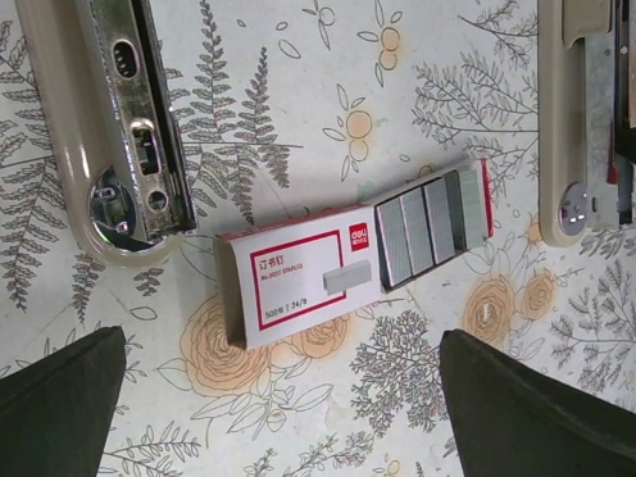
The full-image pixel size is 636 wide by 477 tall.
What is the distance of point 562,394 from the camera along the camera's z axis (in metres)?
0.098

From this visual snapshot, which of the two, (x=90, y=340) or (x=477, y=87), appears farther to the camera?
(x=477, y=87)

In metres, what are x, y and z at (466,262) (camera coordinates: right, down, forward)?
(0.071, 0.012, 0.270)

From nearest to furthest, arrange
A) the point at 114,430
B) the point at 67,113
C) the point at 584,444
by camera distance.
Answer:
the point at 584,444 < the point at 67,113 < the point at 114,430

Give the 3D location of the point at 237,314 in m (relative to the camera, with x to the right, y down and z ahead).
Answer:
(-0.027, 0.025, 0.182)

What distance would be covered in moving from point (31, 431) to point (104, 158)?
0.288ft

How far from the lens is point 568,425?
0.274ft

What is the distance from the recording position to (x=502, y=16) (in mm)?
260

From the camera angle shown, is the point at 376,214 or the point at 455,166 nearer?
the point at 376,214

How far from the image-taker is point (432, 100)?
0.242m

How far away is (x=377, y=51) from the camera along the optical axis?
222mm

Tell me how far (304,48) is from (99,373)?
0.135 metres

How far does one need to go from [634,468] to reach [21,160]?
6.29 inches

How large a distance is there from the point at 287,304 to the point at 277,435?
2.52 inches

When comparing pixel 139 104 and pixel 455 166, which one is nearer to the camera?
pixel 139 104

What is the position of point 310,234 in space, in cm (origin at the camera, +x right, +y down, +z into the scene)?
(-0.3, -0.1, 19.7)

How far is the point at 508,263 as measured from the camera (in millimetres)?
289

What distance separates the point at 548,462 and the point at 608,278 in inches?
11.72

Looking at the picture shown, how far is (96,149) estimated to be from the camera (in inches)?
6.23

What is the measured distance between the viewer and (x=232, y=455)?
208 mm

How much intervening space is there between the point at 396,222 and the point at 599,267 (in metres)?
0.180

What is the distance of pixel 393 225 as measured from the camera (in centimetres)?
22.7

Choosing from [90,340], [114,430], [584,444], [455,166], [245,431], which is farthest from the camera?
[455,166]
